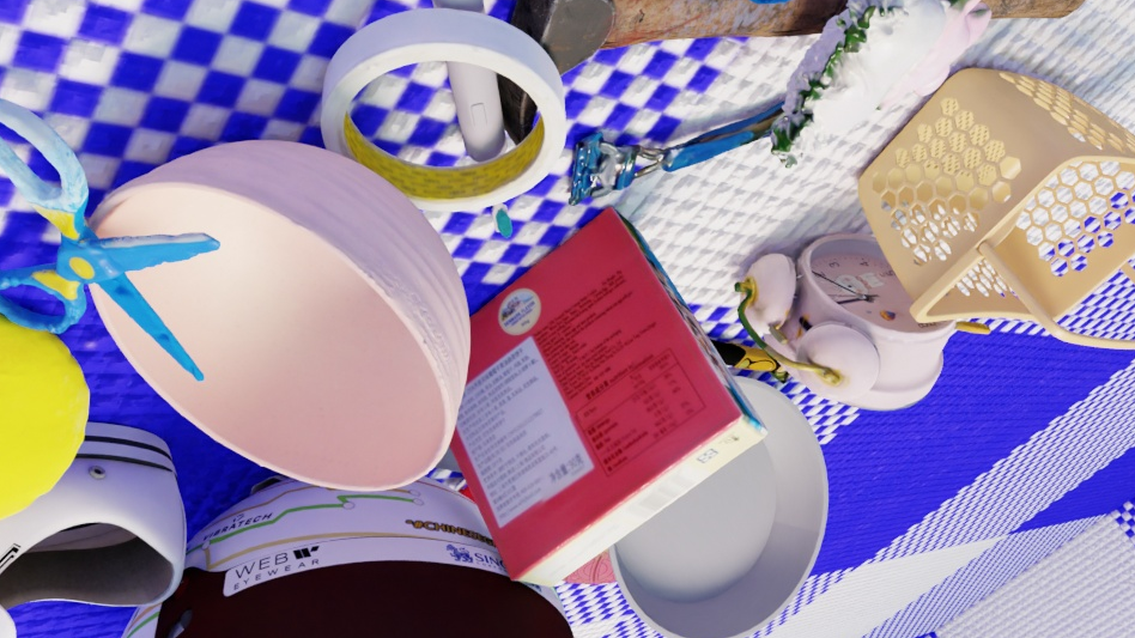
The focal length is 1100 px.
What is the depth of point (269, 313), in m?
0.39
